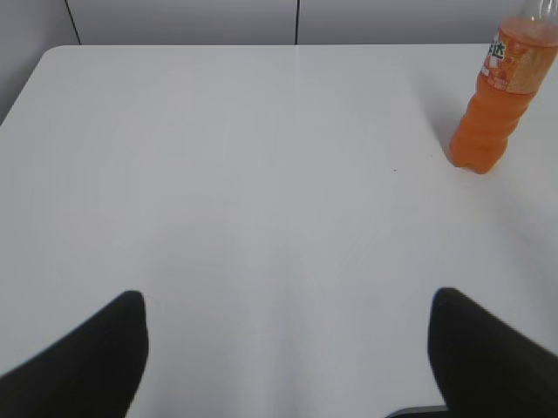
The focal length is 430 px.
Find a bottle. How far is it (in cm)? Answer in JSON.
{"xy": [498, 113], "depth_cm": 44.4}
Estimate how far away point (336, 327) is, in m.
0.359
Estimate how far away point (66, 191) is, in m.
0.463
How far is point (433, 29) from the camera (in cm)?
74.3
